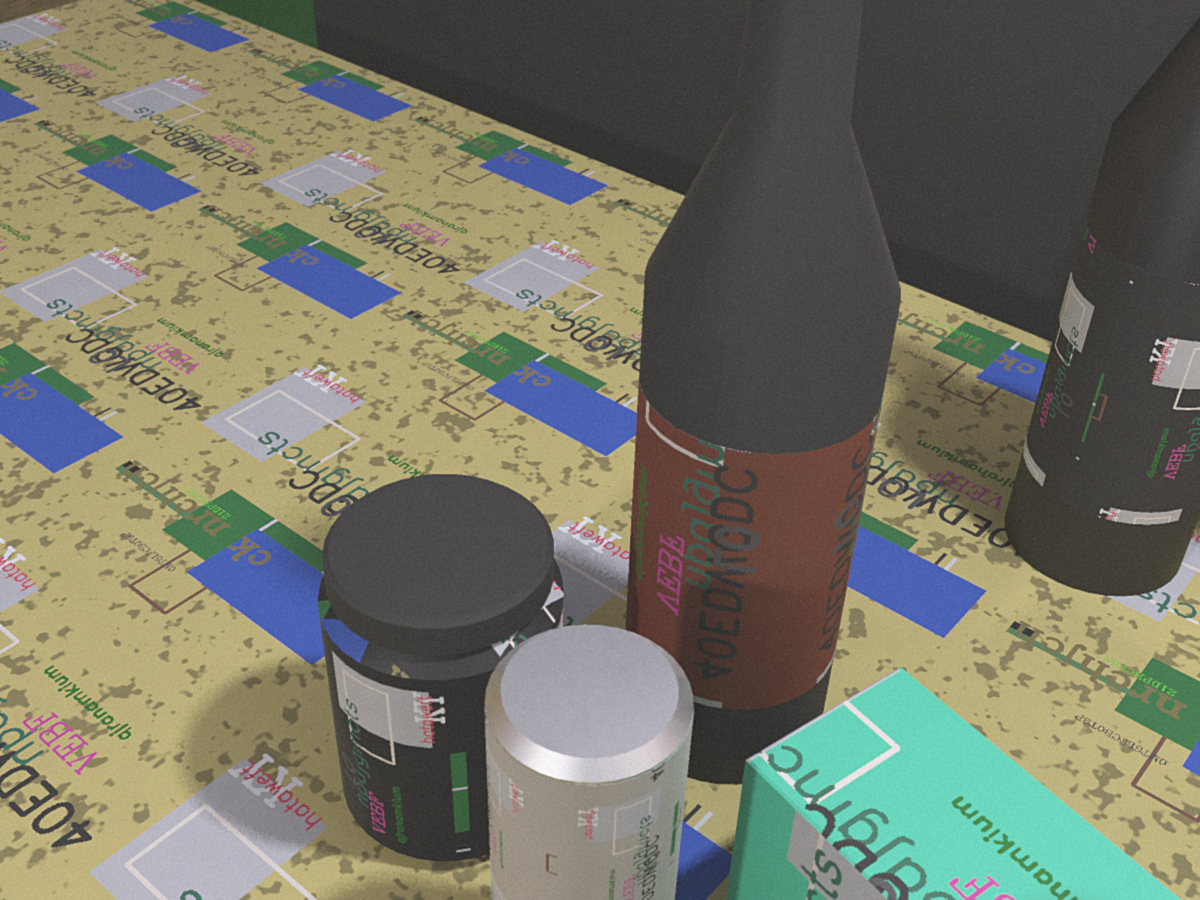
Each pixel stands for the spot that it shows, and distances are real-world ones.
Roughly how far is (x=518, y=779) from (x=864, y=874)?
10.1 cm

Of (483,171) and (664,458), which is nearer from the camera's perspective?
(664,458)

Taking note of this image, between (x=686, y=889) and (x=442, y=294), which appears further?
(x=442, y=294)

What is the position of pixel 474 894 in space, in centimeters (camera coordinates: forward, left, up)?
(44.9, 4.1, -14.7)

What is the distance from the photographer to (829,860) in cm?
37.6

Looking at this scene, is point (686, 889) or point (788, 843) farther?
point (686, 889)

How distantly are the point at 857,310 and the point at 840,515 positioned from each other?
0.245ft

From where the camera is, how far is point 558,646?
13.95 inches

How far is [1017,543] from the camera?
23.21 inches

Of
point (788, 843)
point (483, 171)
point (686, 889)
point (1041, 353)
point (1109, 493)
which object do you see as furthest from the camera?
point (483, 171)

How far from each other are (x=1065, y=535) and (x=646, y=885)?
11.17 inches

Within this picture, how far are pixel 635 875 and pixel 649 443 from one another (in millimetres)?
132

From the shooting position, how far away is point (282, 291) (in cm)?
74.7

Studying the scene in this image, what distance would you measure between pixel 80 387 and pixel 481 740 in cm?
35.5

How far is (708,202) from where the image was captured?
0.38m

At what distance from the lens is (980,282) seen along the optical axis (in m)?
0.95

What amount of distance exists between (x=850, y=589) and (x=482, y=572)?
21.7 cm

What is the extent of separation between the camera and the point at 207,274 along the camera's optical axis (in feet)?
2.49

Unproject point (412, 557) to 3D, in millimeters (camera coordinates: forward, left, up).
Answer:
(410, 57, -32)

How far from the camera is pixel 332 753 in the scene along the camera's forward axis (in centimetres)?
49.4

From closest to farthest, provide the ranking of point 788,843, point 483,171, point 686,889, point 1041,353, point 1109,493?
point 788,843, point 686,889, point 1109,493, point 1041,353, point 483,171

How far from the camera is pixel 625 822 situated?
33.7cm

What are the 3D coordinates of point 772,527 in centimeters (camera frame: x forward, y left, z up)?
(41.3, -5.2, -2.4)
